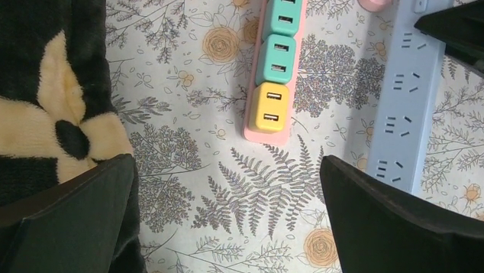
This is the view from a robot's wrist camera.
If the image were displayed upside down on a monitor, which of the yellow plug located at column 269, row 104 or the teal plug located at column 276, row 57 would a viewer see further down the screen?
the teal plug
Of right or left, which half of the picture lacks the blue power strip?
left
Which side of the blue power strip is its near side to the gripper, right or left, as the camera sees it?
left
